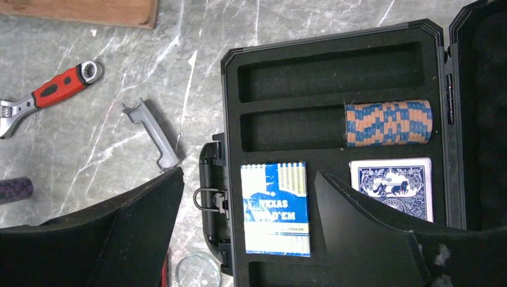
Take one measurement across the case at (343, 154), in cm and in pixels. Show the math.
Real size ≈ 28.3 cm
Endpoints: (201, 183), (476, 129)
Size in the image = √((476 - 201)² + (183 - 129)²) = 280 px
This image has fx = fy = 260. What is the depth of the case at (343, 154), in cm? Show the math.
Distance = focal length × real size / size in the image = 260 × 28.3 / 280 = 26.3 cm
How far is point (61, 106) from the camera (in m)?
0.41
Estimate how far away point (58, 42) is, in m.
0.41
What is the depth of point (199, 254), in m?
0.35
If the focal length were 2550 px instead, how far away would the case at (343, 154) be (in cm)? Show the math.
Distance = focal length × real size / size in the image = 2550 × 28.3 / 280 = 257.7 cm
